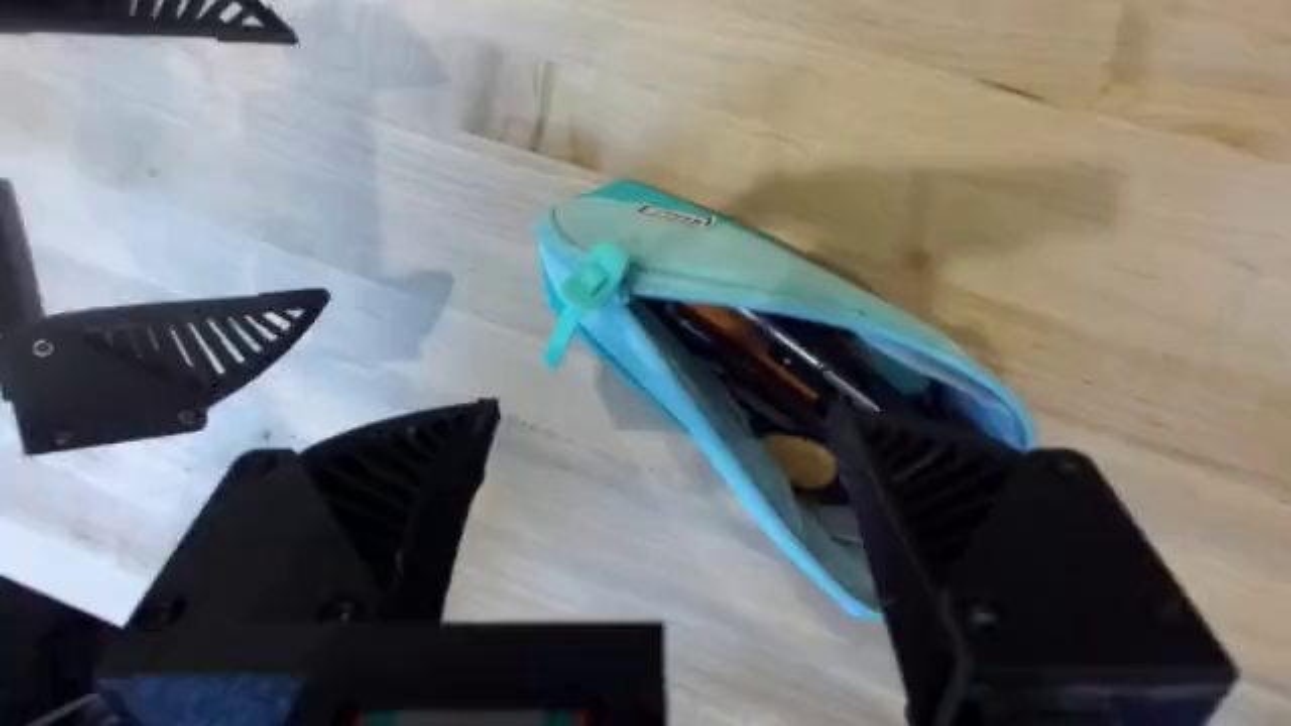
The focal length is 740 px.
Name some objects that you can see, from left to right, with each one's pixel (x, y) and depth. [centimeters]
light blue pencil case: [608, 249]; 27.6 cm
round wooden object: [807, 464]; 35.2 cm

